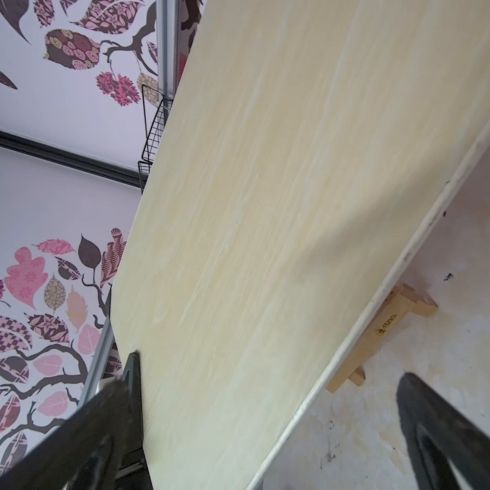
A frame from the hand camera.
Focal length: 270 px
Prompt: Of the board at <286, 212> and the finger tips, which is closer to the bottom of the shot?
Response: the finger tips

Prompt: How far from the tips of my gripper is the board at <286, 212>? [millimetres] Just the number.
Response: 88

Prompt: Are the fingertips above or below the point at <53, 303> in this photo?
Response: below

